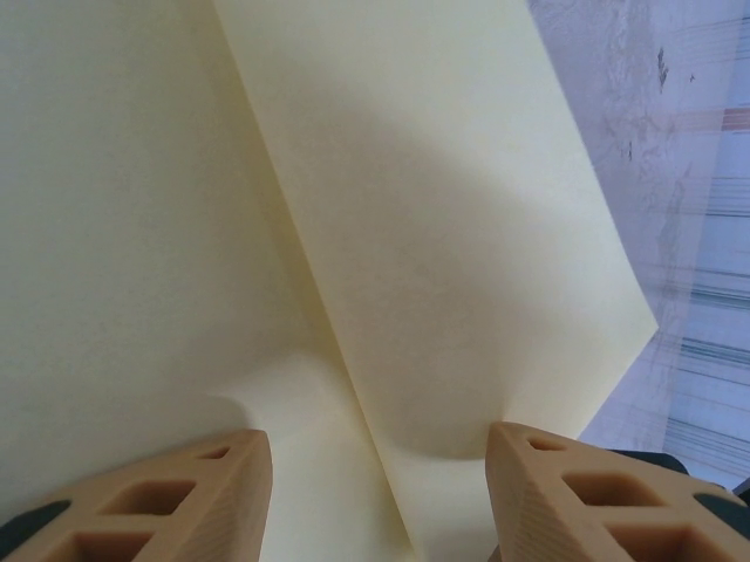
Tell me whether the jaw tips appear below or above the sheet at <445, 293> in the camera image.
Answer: Below
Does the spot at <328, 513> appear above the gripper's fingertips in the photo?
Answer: No
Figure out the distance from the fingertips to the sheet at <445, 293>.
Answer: Approx. 0.041m
